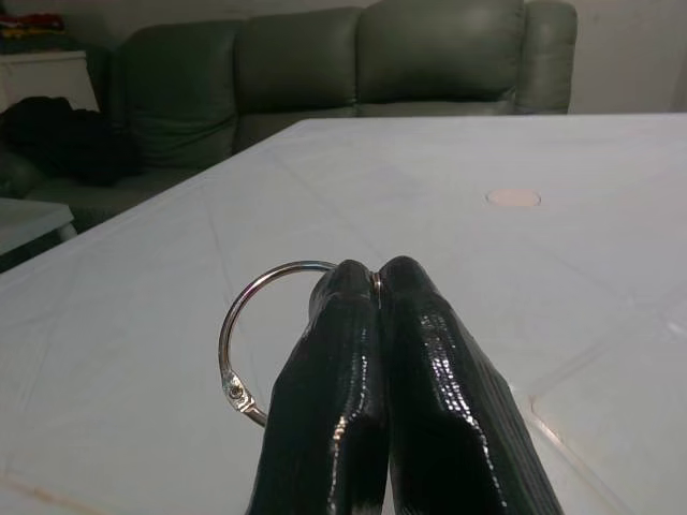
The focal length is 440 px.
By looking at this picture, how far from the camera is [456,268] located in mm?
305

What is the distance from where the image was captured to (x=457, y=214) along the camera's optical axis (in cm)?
39.1

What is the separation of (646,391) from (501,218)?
20.3 cm

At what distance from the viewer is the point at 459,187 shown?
45.4 cm

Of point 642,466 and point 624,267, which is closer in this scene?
point 642,466

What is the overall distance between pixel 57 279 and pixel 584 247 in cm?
39.9

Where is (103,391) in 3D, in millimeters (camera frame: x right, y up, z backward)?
(-122, -69, -222)

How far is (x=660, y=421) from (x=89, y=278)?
0.365m

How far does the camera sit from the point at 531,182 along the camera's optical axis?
0.451 metres

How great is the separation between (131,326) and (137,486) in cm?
12.1

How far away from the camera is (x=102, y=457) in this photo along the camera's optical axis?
0.186 meters

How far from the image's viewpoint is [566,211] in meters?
0.378

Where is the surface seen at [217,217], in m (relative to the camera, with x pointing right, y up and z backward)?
(-0.124, 0.037, -0.430)

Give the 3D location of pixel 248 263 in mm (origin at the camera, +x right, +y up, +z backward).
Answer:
(-73, -7, -337)

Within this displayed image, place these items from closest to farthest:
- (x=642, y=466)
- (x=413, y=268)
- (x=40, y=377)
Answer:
1. (x=413, y=268)
2. (x=642, y=466)
3. (x=40, y=377)

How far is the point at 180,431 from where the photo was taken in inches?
7.65

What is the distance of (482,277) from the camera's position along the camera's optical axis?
11.50 inches

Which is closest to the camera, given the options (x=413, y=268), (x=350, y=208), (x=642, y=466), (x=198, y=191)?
(x=413, y=268)

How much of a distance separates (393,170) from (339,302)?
0.468 meters

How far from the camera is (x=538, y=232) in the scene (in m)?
0.348

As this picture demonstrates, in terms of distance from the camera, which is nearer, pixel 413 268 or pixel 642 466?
pixel 413 268

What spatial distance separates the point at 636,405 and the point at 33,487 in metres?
0.253
